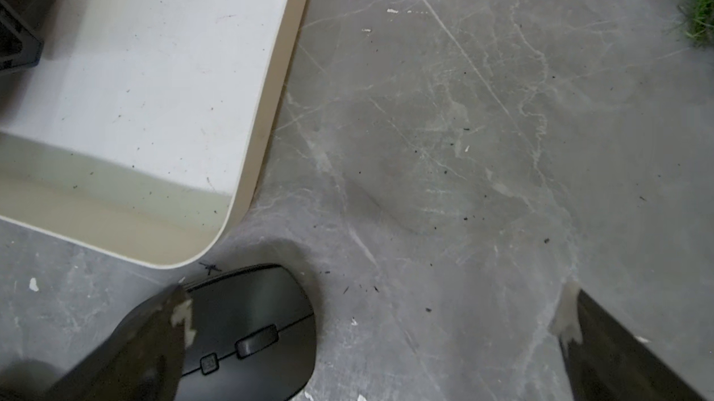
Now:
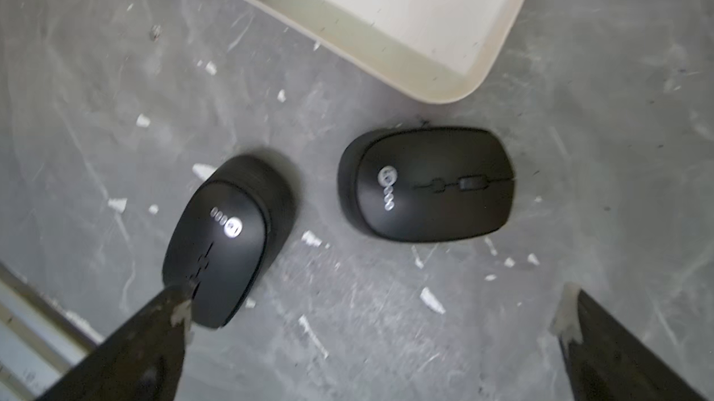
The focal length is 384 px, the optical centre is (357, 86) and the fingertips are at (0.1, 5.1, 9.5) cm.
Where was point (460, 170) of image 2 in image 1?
[241, 330]
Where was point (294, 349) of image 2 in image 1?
out of view
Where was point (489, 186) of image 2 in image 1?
[280, 337]
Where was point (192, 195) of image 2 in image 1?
out of view
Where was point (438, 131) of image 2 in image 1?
[216, 284]
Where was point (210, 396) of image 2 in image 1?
out of view
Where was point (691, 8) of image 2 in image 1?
[460, 61]
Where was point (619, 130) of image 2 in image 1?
[421, 213]
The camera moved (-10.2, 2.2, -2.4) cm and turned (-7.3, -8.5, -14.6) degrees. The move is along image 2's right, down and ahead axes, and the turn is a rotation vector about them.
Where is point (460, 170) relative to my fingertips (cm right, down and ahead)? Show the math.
Same point in image 1: (241, 330)
Lens distortion: small
Corrected for the turn = (241, 330) rotated by (7.3, 8.5, 14.6) degrees = (260, 233)
Disparity in x = 260 - 460 = -200 px
Pixels from centre = 260 - 357 = -97 px
Depth = (focal length * move right - pixels from centre * move ahead) / disparity = (384 * (-10.2) - (-97) * (-2.4)) / (-200) = (-3916.8 - 232.8) / (-200) = -4149.6 / (-200) = 20.7 cm
Right of the camera ≈ 5.6 cm
Down from the camera ≈ 4.2 cm
Offset = (right, down, depth) - fingertips = (5.6, 4.2, 20.7) - (0.1, 5.1, 9.5) = (5.5, -0.9, 11.2) cm
Would the fingertips close on that exact spot? no
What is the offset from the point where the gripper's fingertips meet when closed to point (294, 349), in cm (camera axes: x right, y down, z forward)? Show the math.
Same point in image 1: out of view, so can't triangulate
Estimated depth ≈ 23.4 cm
Right of the camera ≈ -3.9 cm
Down from the camera ≈ 15.0 cm
Offset = (right, down, depth) - fingertips = (-3.9, 15.0, 23.4) - (0.1, 5.1, 9.5) = (-4.0, 9.9, 13.9) cm
Would the fingertips close on that exact spot? no
